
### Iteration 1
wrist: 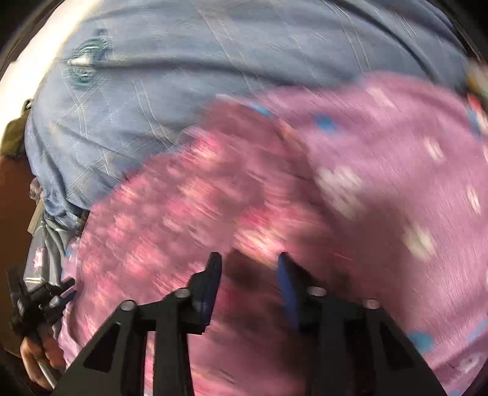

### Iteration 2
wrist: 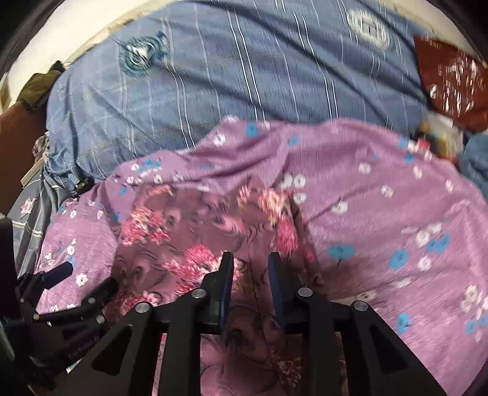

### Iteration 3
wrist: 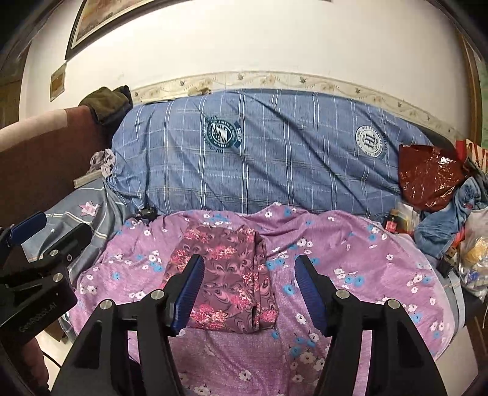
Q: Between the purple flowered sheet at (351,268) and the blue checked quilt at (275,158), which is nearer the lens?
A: The purple flowered sheet.
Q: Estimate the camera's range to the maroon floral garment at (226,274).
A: 0.347 metres.
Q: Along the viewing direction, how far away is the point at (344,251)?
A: 0.439 metres.
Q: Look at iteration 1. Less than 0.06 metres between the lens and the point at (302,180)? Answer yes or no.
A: No.
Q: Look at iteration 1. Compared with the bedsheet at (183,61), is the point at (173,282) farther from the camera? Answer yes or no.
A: No.
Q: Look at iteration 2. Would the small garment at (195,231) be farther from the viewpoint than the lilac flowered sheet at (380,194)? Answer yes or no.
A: No.
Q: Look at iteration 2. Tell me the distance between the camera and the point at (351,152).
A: 0.244 metres.
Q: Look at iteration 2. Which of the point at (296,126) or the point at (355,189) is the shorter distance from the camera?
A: The point at (355,189).
